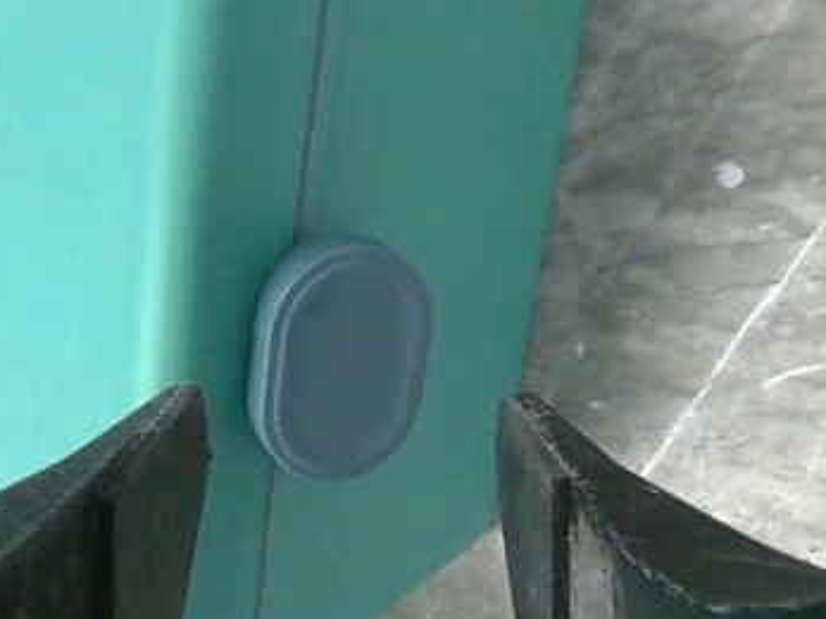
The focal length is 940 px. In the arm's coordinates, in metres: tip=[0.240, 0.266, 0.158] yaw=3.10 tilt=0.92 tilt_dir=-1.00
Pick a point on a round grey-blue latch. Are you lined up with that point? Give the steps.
Round grey-blue latch: pixel (346, 308)
Going straight down, the gripper lands at: (691, 286)
Error right in the picture ≈ -0.024 m
Error up in the picture ≈ 0.009 m (measured in the arm's xy plane; from this camera angle, the point appears below the landing spot)
Picture right, in the arm's axes = (cos(yaw), sin(yaw)) = (cos(3.10), sin(3.10)) = (-0.999, 0.042)
Picture up, in the arm's axes = (-sin(yaw), cos(yaw)) = (-0.042, -0.999)
Move = error right × picture right + error up × picture up = -0.024 × (-0.999, 0.042) + 0.009 × (-0.042, -0.999) = (0.024, -0.010) m
Target = tip + move = (0.240, 0.266) + (0.024, -0.010) = (0.264, 0.256) m
Length of the move = √(0.024² + (-0.010)²) = 0.026 m
Lined up (within 0.02 m)? 0.026 ≥ 0.02, so no
